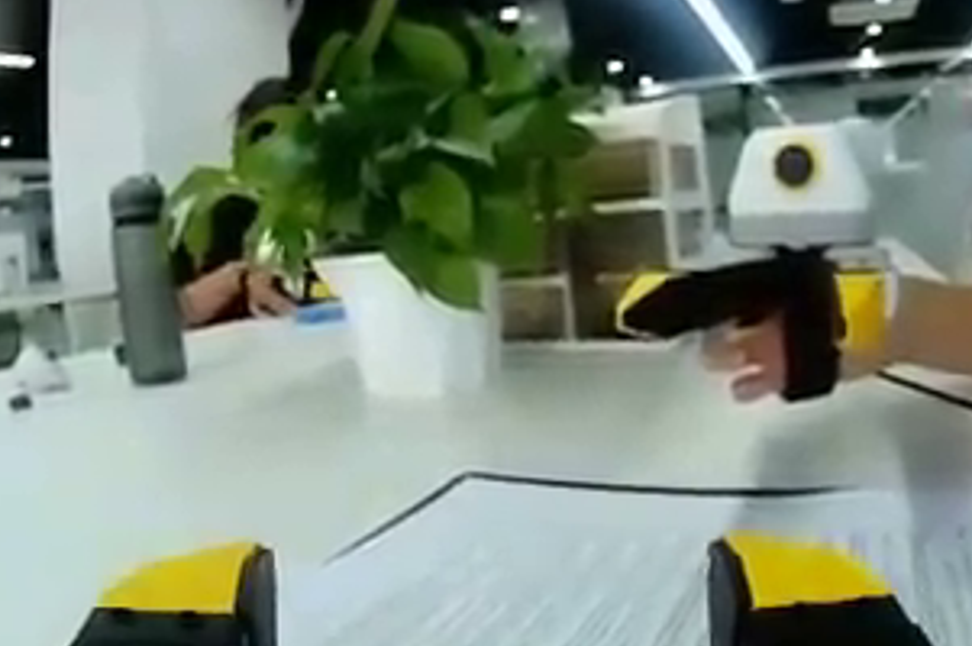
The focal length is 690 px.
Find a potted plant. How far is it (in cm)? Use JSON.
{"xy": [411, 172], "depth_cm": 49.3}
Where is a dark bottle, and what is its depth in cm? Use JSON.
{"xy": [153, 331], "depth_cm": 69.4}
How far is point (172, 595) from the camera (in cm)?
8.5
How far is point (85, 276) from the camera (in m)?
3.163
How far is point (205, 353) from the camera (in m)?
0.871
